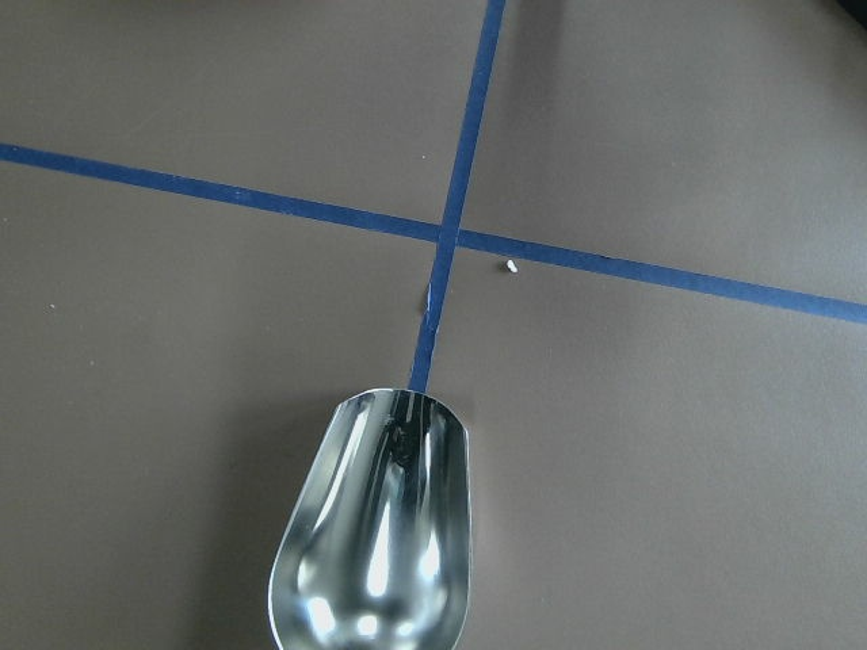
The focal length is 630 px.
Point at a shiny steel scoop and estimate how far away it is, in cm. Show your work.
Position in the image: (371, 565)
Opposite edges: (290, 519), (469, 519)
Size in pixels = 469 - 290 = 179 px
Physical size ~ 9.1 cm
Depth = focal length * physical size / size in pixels = 630 * 9.1 / 179 = 32.0 cm
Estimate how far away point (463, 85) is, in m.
0.357
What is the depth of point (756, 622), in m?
0.334
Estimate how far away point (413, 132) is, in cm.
35.7
